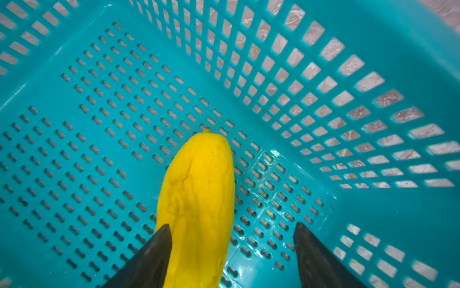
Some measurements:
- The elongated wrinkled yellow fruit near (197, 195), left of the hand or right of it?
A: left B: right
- A
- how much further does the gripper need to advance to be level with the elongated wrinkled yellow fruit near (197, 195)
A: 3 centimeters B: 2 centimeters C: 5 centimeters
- B
